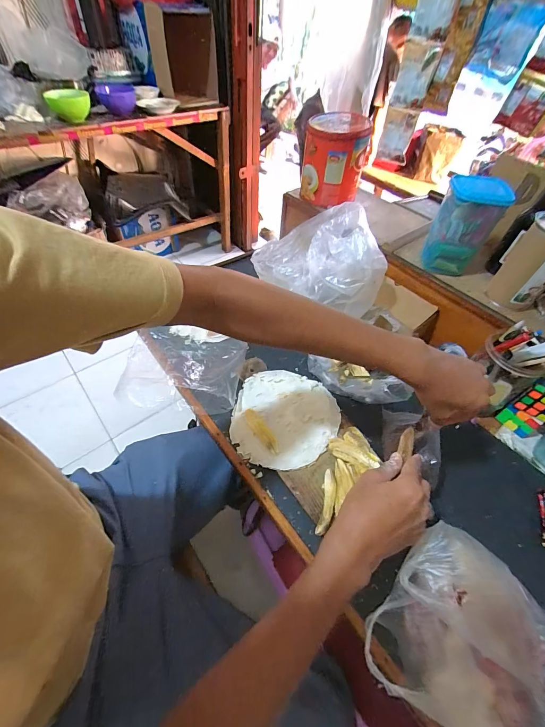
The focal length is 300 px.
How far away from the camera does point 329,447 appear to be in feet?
1.678

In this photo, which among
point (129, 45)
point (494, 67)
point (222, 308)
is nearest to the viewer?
point (222, 308)

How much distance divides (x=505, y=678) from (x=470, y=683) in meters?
0.053

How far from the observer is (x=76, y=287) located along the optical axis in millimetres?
209

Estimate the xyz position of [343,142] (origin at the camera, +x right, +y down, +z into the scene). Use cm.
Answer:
(15.3, -47.4, 65.1)

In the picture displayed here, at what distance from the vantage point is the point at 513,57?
0.524m

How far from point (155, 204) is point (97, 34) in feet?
2.056

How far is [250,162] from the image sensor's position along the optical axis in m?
1.582

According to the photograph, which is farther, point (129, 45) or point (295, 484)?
point (129, 45)

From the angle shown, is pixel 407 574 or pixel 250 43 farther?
pixel 250 43

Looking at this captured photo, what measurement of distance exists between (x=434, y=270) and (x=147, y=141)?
165.9 cm

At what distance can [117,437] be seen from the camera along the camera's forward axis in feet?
3.740

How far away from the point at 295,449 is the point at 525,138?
2.302 ft

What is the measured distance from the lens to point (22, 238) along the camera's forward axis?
0.624ft

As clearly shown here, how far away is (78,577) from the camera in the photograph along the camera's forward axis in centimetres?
31.0

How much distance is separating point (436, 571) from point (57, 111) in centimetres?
166.4

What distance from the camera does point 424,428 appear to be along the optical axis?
415mm

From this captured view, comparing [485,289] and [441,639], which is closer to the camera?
[441,639]

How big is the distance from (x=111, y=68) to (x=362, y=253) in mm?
1433

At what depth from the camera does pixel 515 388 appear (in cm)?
51.7

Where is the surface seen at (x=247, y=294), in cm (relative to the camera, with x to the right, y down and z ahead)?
(-2.4, -6.7, 29.4)

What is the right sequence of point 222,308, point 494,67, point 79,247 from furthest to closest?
point 494,67 → point 222,308 → point 79,247

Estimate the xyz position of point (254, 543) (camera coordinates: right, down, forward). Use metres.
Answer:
(-0.037, 0.366, 0.619)
